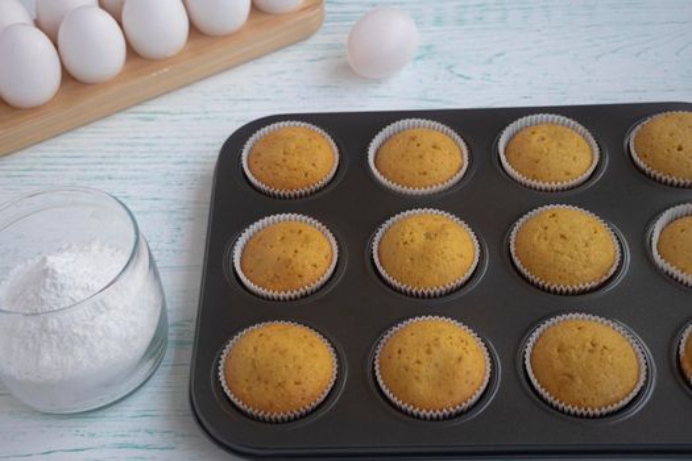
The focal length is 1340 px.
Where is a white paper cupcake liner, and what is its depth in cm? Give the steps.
Position in the image: (570, 406)
Edges: (525, 352), (645, 381)
Size in pixels = √((645 - 525)² + (381 - 352)²) = 123 px
Real size ≈ 7.0 cm
Distance = focal length × real size / size in pixels = 1340 × 7.0 / 123 = 76.3 cm
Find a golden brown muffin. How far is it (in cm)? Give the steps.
Position in the image: (585, 364)
Edges: (531, 349), (638, 378)
Size in pixels = √((638 - 531)² + (378 - 349)²) = 111 px
Real size ≈ 6.3 cm
Distance = focal length × real size / size in pixels = 1340 × 6.3 / 111 = 76.1 cm
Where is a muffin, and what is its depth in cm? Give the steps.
Position in the image: (277, 370)
Edges: (219, 374), (336, 366)
Size in pixels = √((336 - 219)² + (374 - 366)²) = 117 px
Real size ≈ 6.8 cm
Distance = focal length × real size / size in pixels = 1340 × 6.8 / 117 = 77.9 cm
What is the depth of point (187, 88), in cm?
100.4
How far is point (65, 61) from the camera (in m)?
0.950
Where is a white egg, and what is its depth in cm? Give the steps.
Position in the image: (91, 45)
Edges: (78, 8), (104, 81)
Size in pixels = √((104 - 78)² + (81 - 8)²) = 77 px
Real size ≈ 5.4 cm
Distance = focal length × real size / size in pixels = 1340 × 5.4 / 77 = 94.0 cm
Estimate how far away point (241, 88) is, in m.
1.006
